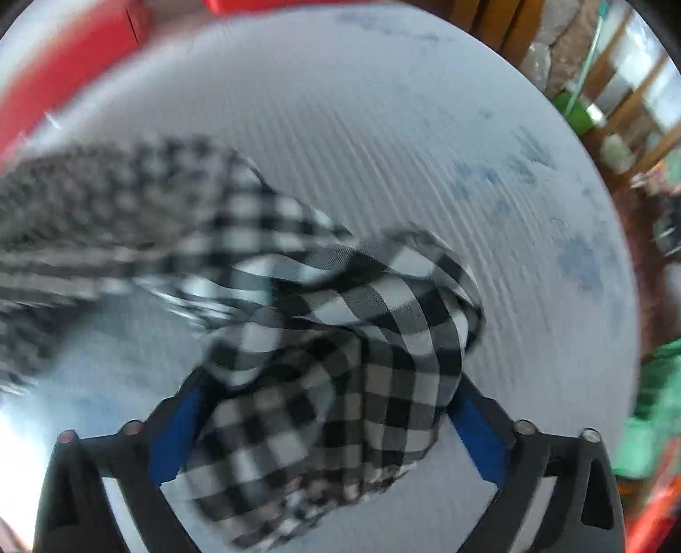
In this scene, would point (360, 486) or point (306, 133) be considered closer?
point (360, 486)

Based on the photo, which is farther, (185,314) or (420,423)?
(185,314)

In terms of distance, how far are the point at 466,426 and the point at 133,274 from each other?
0.164 meters

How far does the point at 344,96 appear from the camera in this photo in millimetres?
178

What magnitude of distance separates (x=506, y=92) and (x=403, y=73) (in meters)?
0.131

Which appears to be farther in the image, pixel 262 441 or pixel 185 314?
pixel 185 314

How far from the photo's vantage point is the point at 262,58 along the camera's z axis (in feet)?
0.622

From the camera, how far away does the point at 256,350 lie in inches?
3.70

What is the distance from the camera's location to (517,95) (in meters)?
0.217

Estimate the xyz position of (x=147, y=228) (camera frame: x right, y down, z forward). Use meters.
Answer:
(-0.110, -0.029, 0.129)

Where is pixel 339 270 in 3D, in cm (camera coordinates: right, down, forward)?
(0.0, -0.2, 10.1)

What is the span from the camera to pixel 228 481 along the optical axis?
0.233 ft

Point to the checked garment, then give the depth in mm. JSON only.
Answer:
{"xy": [334, 342], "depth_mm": 108}

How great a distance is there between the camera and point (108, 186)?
137mm

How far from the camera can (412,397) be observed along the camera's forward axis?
9.5 centimetres

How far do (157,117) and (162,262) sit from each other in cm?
14.7

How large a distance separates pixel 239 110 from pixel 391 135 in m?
0.111

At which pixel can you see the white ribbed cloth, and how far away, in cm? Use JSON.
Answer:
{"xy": [379, 163], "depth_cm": 16.0}

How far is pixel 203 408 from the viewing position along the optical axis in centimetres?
8.4
